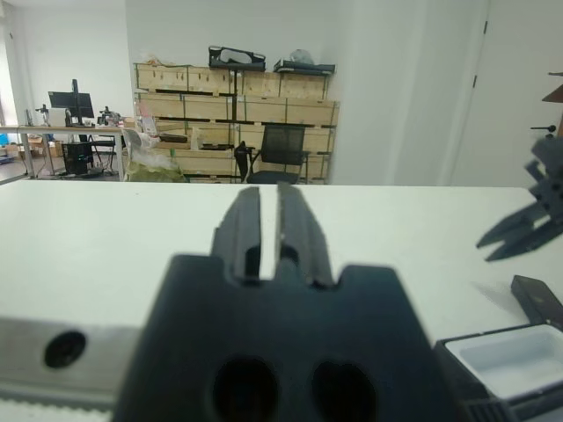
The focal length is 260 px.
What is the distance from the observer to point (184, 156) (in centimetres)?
266.9

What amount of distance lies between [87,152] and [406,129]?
3.446 m

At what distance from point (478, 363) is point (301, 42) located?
9.734ft

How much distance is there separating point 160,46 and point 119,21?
2.535 feet

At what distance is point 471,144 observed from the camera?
7.250 ft

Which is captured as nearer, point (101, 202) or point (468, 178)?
point (101, 202)

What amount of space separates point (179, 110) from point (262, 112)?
2.661ft

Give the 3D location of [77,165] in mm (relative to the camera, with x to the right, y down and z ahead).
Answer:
(-2227, -550, 3063)

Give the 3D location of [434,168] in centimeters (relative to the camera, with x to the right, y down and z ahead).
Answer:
(157.7, -41.1, 243.1)

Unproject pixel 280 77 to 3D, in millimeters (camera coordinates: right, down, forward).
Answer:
(138, -1302, 2513)

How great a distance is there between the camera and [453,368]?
0.502 feet

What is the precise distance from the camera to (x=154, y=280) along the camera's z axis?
0.863 ft

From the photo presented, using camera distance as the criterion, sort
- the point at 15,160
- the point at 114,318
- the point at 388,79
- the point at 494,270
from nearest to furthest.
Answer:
the point at 114,318 < the point at 494,270 < the point at 388,79 < the point at 15,160

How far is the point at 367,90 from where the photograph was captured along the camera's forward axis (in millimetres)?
2295

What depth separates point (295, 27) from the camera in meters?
2.502

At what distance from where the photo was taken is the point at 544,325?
184mm

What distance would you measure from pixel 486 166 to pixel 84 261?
9.010 ft

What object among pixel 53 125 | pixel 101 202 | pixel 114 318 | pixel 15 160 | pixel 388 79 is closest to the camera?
pixel 114 318

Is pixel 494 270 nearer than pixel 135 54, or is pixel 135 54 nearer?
pixel 494 270

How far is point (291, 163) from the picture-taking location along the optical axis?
2481mm

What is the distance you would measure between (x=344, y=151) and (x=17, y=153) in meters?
4.042

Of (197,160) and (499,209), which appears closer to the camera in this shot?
(499,209)

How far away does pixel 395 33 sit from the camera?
2133 mm
